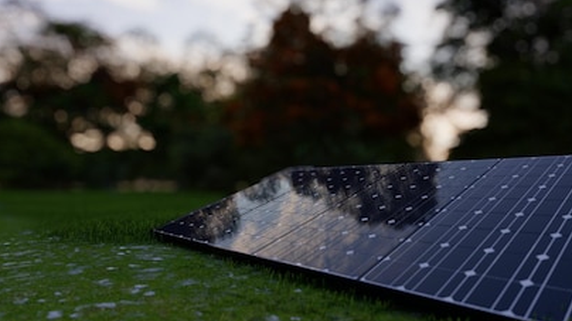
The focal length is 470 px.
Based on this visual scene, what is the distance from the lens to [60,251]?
323 inches

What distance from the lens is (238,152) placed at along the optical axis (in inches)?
1440

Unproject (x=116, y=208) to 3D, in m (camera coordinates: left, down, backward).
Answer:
(6.29, 1.76, -17.79)

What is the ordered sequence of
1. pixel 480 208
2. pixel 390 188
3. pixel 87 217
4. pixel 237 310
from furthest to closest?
1. pixel 87 217
2. pixel 390 188
3. pixel 480 208
4. pixel 237 310

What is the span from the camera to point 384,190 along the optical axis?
7786mm

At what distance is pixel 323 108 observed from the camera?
24793mm

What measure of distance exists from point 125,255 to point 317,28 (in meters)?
22.4

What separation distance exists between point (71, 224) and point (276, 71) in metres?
15.7

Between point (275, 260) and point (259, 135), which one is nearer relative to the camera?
point (275, 260)

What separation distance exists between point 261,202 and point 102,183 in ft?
149

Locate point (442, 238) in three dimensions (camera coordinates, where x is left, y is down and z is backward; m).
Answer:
(-1.83, 0.90, -5.44)

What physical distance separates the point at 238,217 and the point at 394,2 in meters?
22.9

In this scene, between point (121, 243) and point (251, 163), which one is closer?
point (121, 243)

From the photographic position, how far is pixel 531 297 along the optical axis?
13.2 feet

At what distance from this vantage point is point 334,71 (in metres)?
25.4

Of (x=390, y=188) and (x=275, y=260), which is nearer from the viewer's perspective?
(x=275, y=260)

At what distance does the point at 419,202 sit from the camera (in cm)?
675

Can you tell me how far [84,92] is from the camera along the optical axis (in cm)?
5005

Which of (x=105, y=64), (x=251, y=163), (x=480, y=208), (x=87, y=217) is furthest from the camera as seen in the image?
(x=105, y=64)

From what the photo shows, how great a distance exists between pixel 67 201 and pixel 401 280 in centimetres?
2341

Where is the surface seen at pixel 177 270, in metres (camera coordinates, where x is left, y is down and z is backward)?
(1.49, 1.51, -6.61)

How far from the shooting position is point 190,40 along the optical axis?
173ft

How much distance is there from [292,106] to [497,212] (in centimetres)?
1903
